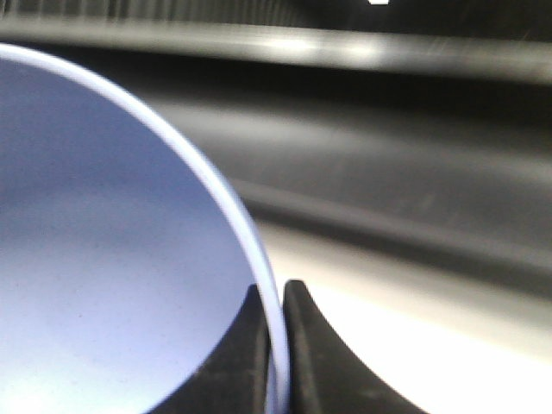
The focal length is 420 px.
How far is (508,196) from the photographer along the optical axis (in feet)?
0.84

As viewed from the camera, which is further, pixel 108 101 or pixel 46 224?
pixel 46 224

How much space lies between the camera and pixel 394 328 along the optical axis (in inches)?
12.93

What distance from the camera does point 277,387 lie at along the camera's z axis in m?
0.09

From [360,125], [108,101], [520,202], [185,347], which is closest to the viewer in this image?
[108,101]

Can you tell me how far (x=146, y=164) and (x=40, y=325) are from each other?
0.231ft

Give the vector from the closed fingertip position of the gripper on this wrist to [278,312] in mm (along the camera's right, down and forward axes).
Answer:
(-1, -7, -25)

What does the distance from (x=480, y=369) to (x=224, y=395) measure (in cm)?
30.1

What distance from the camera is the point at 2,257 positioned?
0.15 metres

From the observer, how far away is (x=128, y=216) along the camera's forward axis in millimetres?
143

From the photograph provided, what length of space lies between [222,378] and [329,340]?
0.076 ft

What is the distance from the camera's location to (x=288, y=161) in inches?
11.91

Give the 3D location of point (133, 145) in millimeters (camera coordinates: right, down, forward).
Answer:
(-44, -16, 127)

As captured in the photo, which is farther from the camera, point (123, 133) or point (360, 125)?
point (360, 125)

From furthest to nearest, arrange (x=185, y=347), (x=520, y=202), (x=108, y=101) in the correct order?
(x=520, y=202) > (x=185, y=347) > (x=108, y=101)

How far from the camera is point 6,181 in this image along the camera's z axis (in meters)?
0.14

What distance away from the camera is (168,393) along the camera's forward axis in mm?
145

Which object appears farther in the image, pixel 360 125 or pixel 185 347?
pixel 360 125

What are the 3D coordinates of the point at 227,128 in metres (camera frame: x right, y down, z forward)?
(-0.040, -0.054, 0.327)

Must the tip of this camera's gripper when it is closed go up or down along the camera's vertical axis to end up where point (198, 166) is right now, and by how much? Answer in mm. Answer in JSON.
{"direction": "up", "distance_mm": 39}

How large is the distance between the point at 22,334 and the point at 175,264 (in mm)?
59

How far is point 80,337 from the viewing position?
148mm

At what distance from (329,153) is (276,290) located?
0.680 ft

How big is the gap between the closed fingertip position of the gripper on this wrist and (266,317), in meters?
0.03

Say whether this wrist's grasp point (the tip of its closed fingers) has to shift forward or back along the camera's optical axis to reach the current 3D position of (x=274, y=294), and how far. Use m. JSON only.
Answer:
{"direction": "back", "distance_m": 0.019}

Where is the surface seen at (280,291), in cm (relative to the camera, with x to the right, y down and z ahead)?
(0.1, 6.9, 31.1)
